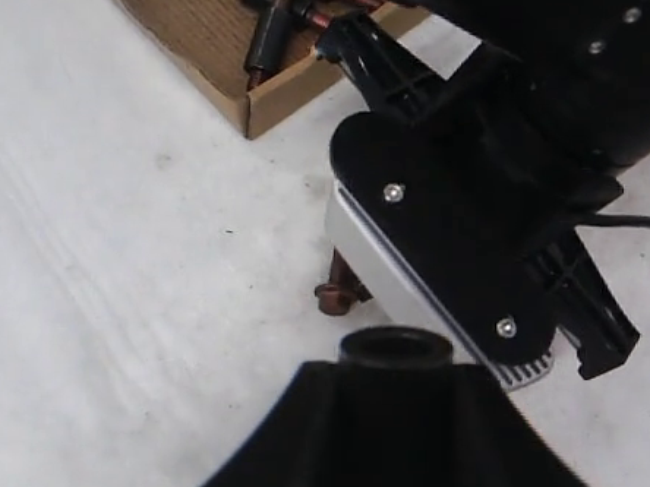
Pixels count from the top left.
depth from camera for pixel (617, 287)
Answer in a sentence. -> Looking through the camera, pixel (617, 287) is about 13.7 inches away.
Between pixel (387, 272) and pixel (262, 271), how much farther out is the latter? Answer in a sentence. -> Behind pixel (387, 272), at a greater camera distance, sits pixel (262, 271), by 6.4 inches.
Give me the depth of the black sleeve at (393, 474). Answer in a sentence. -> The distance from the camera to the black sleeve at (393, 474) is 4.2 inches.
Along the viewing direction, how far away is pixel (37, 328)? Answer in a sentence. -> The camera sees pixel (37, 328) at a depth of 12.8 inches.
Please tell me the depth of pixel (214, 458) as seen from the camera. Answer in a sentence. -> The estimated depth of pixel (214, 458) from the camera is 12.2 inches.
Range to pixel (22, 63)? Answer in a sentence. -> Measured from the camera, pixel (22, 63) is 14.7 inches away.
